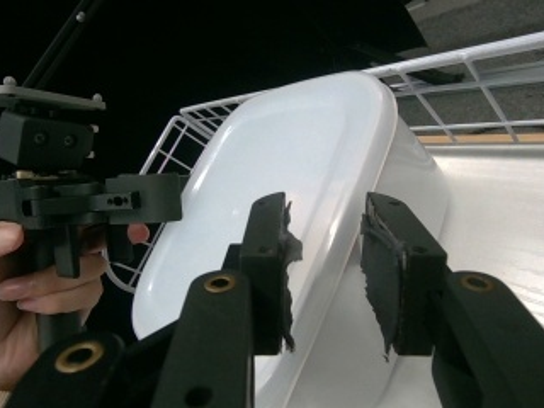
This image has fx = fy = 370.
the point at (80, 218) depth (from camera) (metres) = 0.193
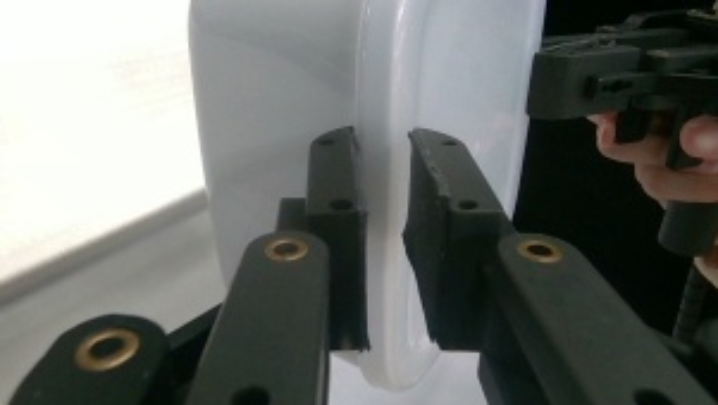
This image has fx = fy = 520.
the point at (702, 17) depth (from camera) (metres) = 0.232
